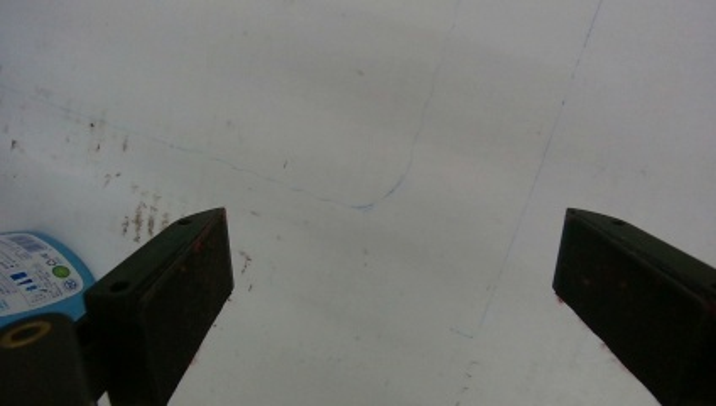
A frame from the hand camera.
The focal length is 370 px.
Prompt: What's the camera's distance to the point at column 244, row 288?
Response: about 22cm

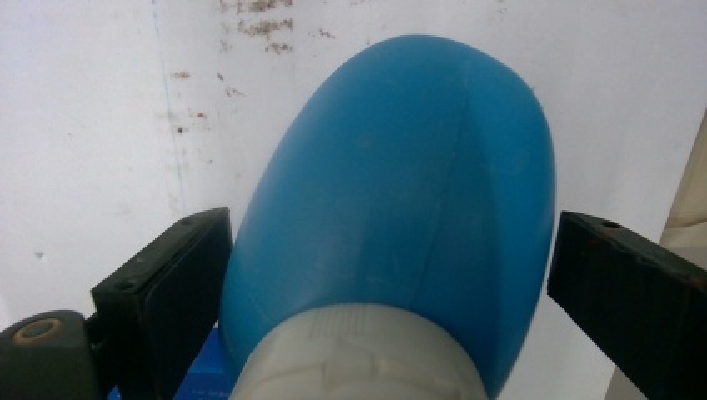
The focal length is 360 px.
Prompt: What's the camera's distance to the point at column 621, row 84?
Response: about 19cm

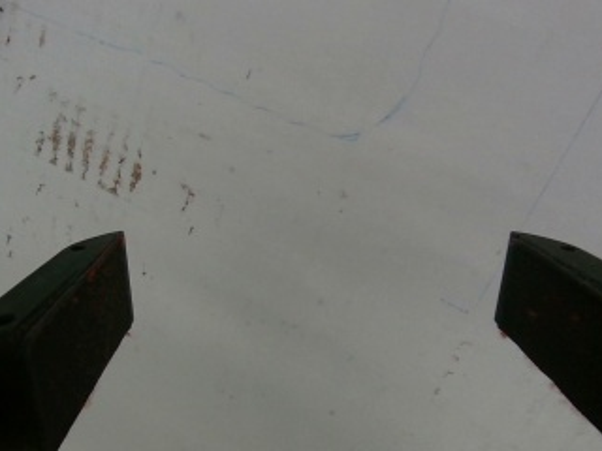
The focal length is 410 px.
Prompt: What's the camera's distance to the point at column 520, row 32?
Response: about 15cm

